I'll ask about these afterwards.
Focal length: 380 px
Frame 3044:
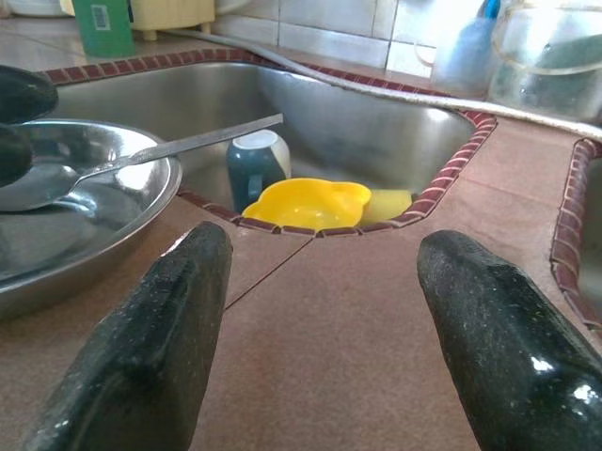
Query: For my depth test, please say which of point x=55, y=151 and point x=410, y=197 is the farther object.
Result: point x=410, y=197
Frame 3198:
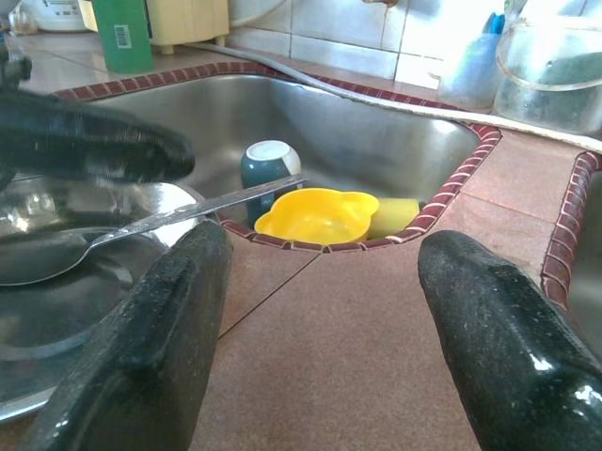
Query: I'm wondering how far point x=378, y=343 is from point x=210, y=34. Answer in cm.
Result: I'd say 62.0 cm.
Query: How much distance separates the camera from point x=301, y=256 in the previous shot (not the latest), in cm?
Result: Maybe 17.5 cm.
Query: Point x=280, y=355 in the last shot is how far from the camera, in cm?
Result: That's 14.9 cm.
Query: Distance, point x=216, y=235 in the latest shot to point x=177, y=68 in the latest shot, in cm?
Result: It comes to 51.9 cm.
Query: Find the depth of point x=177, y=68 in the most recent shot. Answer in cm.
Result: It's roughly 54.0 cm from the lens.
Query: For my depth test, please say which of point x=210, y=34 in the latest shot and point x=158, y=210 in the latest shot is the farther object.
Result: The farther one is point x=210, y=34 in the latest shot.
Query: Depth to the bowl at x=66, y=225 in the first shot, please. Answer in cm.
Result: Maybe 18.3 cm.
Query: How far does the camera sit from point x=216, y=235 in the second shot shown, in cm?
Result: Roughly 9.8 cm from the viewpoint.
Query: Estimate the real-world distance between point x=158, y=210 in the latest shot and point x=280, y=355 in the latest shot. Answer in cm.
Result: Somewhere around 11.3 cm.
